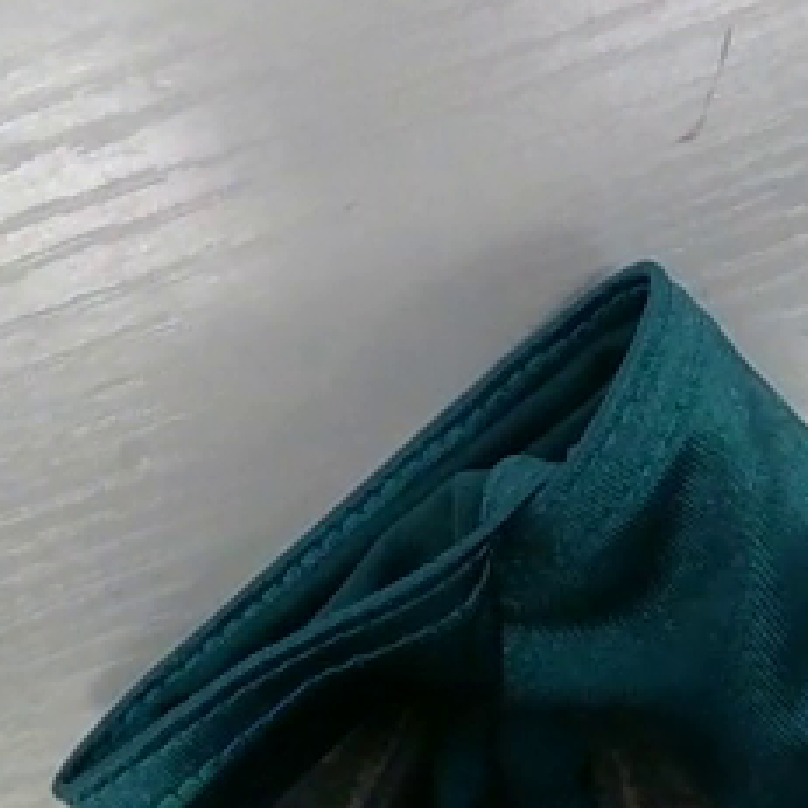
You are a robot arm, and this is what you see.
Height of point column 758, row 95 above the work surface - 0.0 centimeters
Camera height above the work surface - 14.8 centimeters
